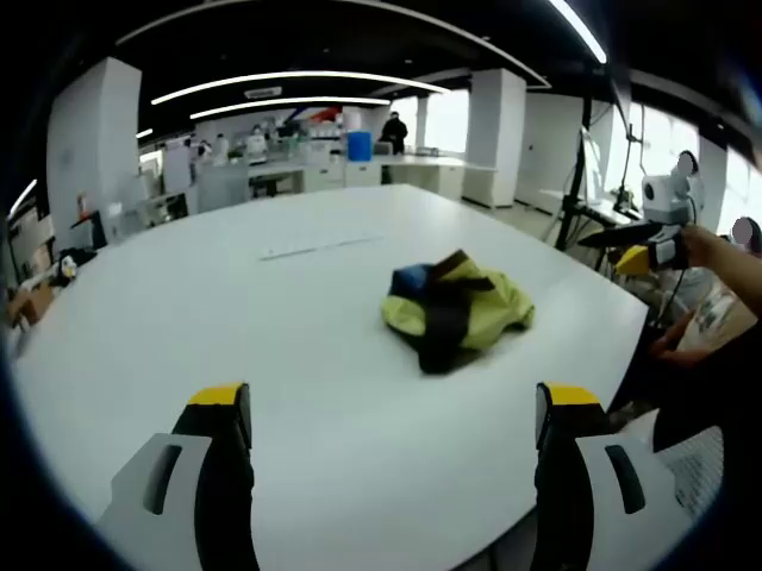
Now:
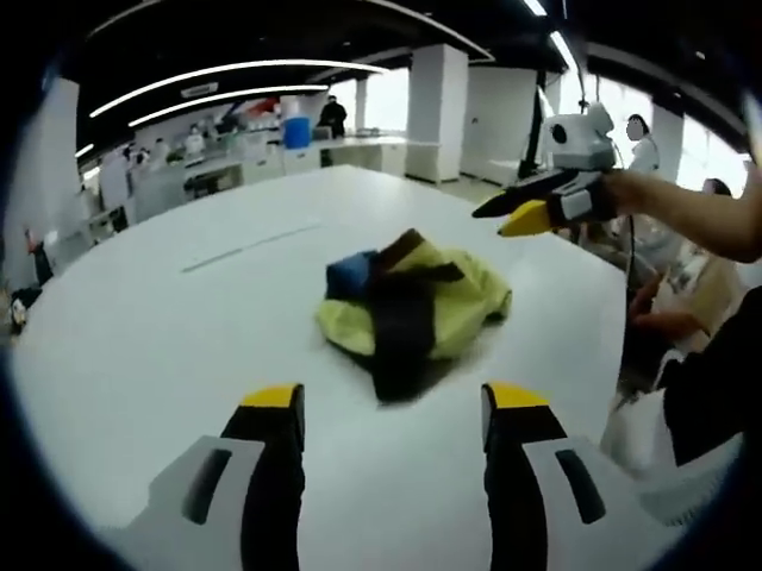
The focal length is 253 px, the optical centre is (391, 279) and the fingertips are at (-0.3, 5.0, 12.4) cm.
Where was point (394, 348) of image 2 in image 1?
[437, 334]
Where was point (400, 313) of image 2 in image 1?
[444, 310]
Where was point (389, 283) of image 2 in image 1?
[439, 288]
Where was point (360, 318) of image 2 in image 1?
[415, 310]
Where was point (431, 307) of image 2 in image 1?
[468, 308]
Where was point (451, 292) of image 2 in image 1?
[484, 298]
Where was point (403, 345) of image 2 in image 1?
[443, 333]
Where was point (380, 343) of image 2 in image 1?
[428, 328]
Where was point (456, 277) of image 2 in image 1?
[488, 288]
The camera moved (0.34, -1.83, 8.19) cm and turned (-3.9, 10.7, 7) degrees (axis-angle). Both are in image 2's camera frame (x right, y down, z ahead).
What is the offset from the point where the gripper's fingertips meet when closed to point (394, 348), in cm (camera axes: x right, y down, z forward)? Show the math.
In image 1: (437, 334)
Lens distortion: small
Without the rotation = (437, 334) rotated by (3.9, -10.7, -7) degrees = (394, 312)
Shift in y = 312 - 348 = -36 px
Pixels from centre = 312 - 279 = 33 px
Depth = (focal length * move down - pixels from centre * move ahead) / shift = (253 * (-1.83) - 33 * 8.19) / (-36) = (-462.99 - 270.27) / (-36) = -733.26 / (-36) = 20.4 cm
Right of the camera = (x - centre x) * depth / focal length = (394 - 391) * 20.4 / 253 = 0.2 cm
Down from the camera = (y - centre y) * depth / focal length = (348 - 279) * 20.4 / 253 = 5.6 cm
Offset = (right, down, depth) - fingertips = (0.2, 5.6, 20.4) - (-0.3, 5.0, 12.4) = (0.5, 0.6, 8.0) cm
Between the fingers? no
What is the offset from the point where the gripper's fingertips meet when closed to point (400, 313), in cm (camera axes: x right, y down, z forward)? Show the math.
In image 1: (444, 310)
Lens distortion: small
Without the rotation = (444, 310) rotated by (3.9, -10.7, -7) degrees = (398, 288)
Shift in y = 288 - 313 = -25 px
Pixels from centre = 288 - 279 = 9 px
Depth = (focal length * move down - pixels from centre * move ahead) / shift = (253 * (-1.83) - 9 * 8.19) / (-25) = (-462.99 - 73.71) / (-25) = -536.7 / (-25) = 21.5 cm
Right of the camera = (x - centre x) * depth / focal length = (400 - 391) * 21.5 / 253 = 0.8 cm
Down from the camera = (y - centre y) * depth / focal length = (313 - 279) * 21.5 / 253 = 2.9 cm
Offset = (right, down, depth) - fingertips = (0.8, 2.9, 21.5) - (-0.3, 5.0, 12.4) = (1.1, -2.1, 9.1) cm
Between the fingers? no
